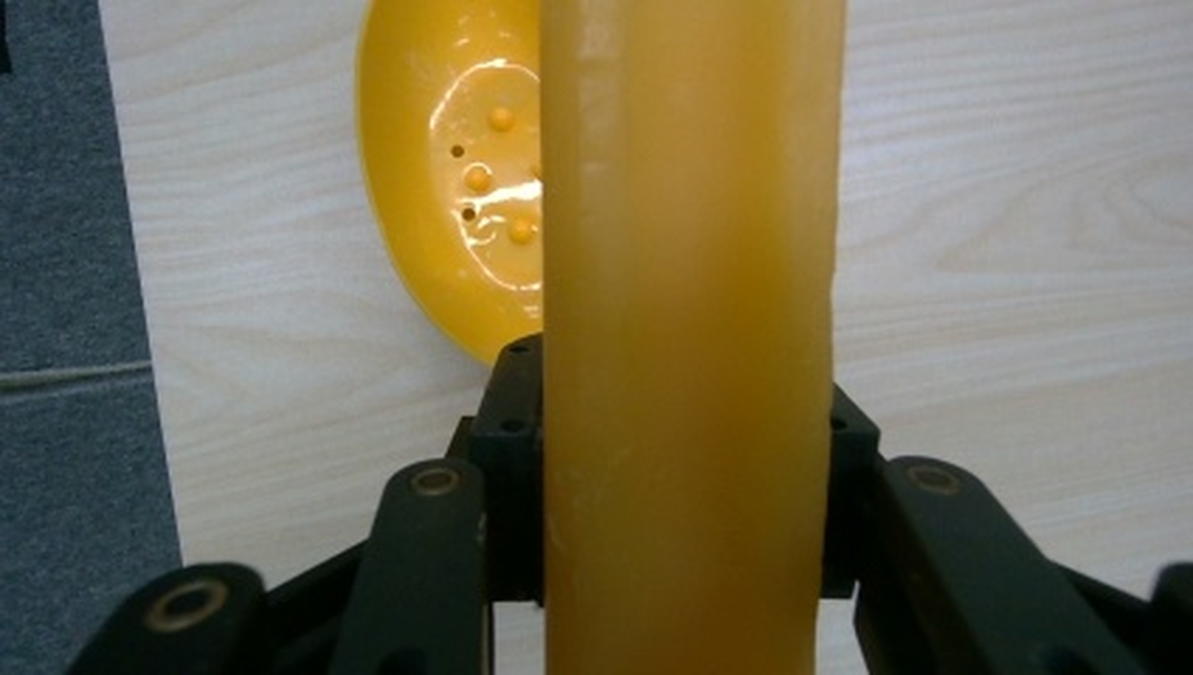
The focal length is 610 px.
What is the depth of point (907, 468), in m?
0.074
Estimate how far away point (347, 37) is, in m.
0.218
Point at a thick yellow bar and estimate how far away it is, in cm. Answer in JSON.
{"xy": [693, 82], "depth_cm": 5.9}
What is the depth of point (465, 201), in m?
0.180
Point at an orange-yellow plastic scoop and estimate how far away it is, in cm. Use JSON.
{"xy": [448, 49], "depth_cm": 17.5}
